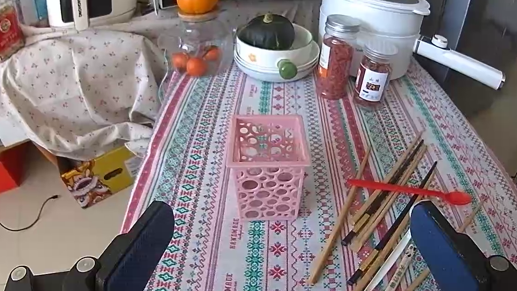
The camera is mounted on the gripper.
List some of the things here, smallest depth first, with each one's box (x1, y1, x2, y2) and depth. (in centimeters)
- wooden chopstick: [307, 144, 372, 285]; 27.0 cm
- wooden chopstick: [351, 146, 427, 252]; 30.1 cm
- pink plastic basket: [226, 115, 311, 220]; 33.9 cm
- wooden chopstick: [343, 140, 426, 245]; 34.6 cm
- red plastic spoon: [347, 179, 472, 205]; 34.7 cm
- glass spice jar: [316, 14, 360, 100]; 44.7 cm
- glass spice jar: [354, 37, 398, 108]; 45.2 cm
- white bowl: [236, 24, 314, 71]; 50.3 cm
- green pumpkin: [238, 13, 295, 51]; 50.6 cm
- white bowl: [234, 42, 319, 83]; 51.6 cm

